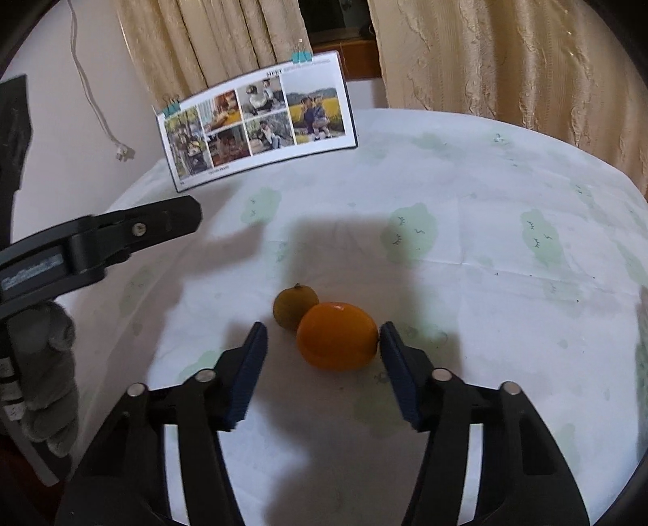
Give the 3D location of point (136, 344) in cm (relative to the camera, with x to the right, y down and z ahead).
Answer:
(-16.1, 6.9, 16.4)

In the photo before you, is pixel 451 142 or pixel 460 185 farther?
pixel 451 142

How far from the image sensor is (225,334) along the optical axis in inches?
6.15

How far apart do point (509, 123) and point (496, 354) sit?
1.996 ft

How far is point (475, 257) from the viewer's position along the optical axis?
0.155m

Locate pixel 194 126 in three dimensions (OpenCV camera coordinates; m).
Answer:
(-0.192, -0.209, 0.297)

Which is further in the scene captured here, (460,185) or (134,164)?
(134,164)

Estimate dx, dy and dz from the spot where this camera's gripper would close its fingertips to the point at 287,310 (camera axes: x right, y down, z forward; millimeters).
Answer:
(-20, -11, 10)

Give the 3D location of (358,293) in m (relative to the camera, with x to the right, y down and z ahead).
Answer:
(0.024, 0.018, 0.159)

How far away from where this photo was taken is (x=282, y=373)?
0.132 metres

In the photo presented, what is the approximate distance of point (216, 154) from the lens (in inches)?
12.67

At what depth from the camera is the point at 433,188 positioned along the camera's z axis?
217mm

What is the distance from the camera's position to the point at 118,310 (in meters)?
0.196

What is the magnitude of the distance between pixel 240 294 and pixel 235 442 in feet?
0.347

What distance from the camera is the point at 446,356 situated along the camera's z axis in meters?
0.118

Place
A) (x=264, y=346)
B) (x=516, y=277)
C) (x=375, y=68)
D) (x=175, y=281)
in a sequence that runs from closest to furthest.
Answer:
1. (x=264, y=346)
2. (x=516, y=277)
3. (x=175, y=281)
4. (x=375, y=68)

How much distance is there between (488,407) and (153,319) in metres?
0.236

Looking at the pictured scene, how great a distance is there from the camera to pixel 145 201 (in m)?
0.379

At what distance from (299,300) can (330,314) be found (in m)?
0.029

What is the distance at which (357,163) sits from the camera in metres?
0.277

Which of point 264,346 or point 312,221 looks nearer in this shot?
point 264,346

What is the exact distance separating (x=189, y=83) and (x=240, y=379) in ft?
3.055

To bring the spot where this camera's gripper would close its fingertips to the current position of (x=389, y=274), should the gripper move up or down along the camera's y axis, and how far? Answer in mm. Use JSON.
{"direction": "up", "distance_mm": 30}

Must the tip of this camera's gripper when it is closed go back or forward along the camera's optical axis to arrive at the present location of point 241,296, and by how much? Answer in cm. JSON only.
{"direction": "forward", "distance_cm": 4.7}

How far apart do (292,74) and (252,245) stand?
0.244m

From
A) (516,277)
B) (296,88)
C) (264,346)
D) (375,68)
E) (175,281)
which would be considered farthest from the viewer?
(375,68)

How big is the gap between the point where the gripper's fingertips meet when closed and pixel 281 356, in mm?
32
